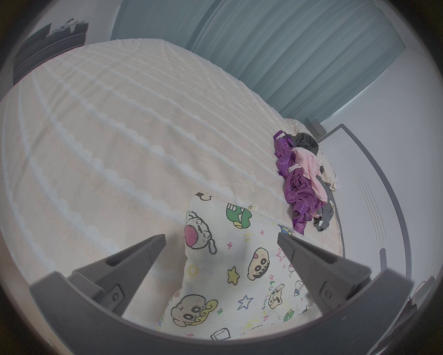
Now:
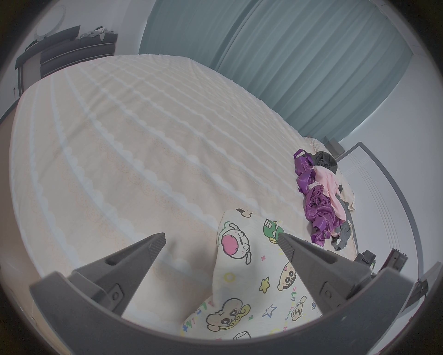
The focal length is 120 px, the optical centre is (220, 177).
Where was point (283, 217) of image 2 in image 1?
[261, 203]
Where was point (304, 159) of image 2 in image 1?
[285, 141]
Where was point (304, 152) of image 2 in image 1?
[284, 133]
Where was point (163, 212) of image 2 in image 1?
[127, 213]
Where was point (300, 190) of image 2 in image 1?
[279, 173]
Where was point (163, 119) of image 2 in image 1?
[125, 108]
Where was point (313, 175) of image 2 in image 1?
[294, 158]
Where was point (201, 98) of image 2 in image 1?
[171, 80]
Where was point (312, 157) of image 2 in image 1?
[292, 139]
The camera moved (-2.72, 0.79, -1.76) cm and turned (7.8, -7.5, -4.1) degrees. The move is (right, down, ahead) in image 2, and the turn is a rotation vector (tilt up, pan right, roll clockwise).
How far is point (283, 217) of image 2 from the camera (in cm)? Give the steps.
Same point in image 1: (261, 203)
Lens distortion: too large to triangulate
Depth by eye ≈ 25.8 cm
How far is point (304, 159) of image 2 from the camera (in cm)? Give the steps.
Same point in image 1: (285, 141)
Lens distortion: too large to triangulate
Depth by eye ≈ 49.9 cm
